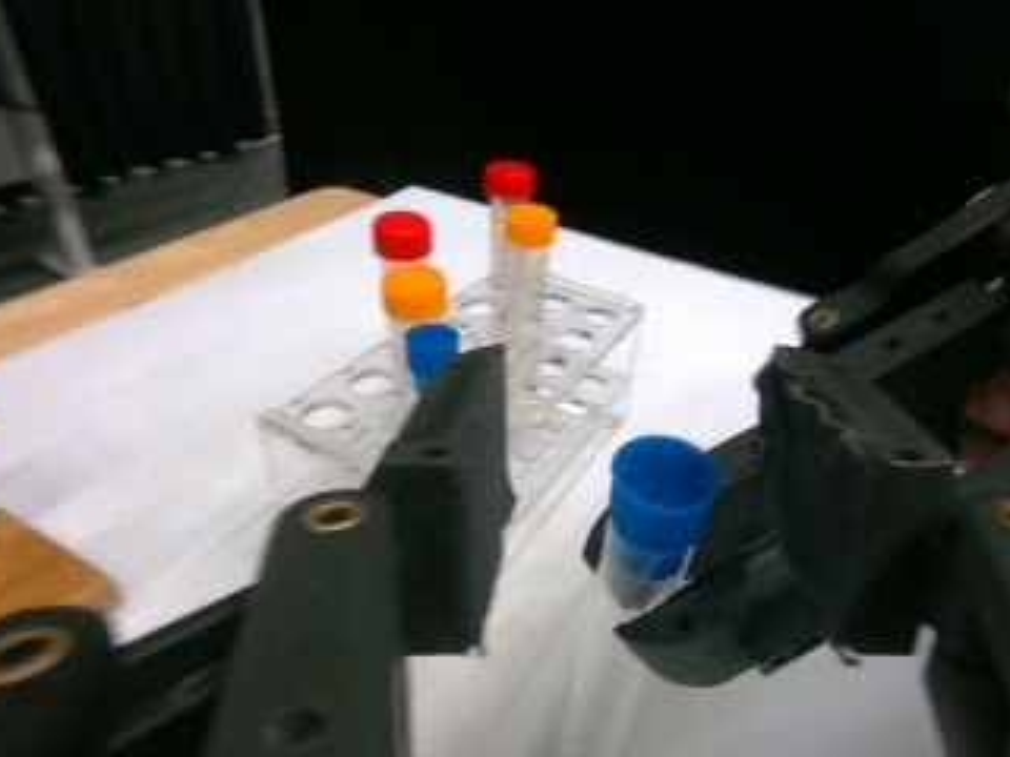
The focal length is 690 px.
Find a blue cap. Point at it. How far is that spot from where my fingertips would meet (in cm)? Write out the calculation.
Where the fingertips would meet: at (633, 425), depth ≈ 11.4 cm
Blue cap: at (664, 474), depth ≈ 11.1 cm
Forward = object depth - fingertip depth = 11.1 - 11.4 = -0.3 cm
Right of the fingertips ≈ 0.5 cm
Down from the fingertips ≈ 0.8 cm
Straight-line distance = √(forward² + right² + down²) = √((-0.3)² + 0.5² + 0.8²) = 1.0 cm
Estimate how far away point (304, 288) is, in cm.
45.3
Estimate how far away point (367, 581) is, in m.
0.062
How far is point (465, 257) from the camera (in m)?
0.511
